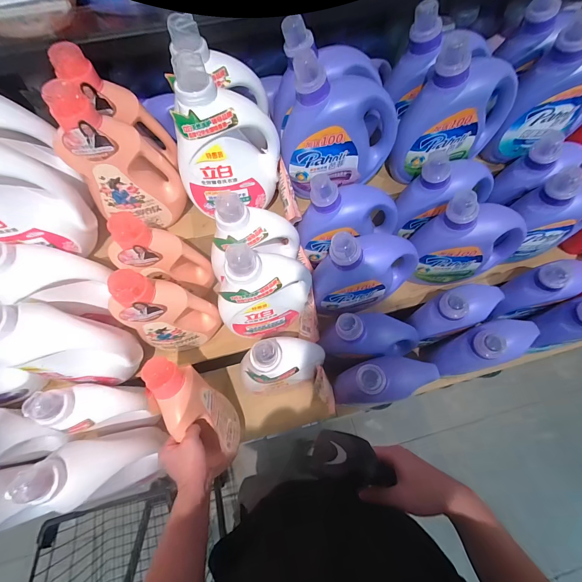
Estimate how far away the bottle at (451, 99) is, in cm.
63.9
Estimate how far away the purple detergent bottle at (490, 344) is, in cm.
71.5
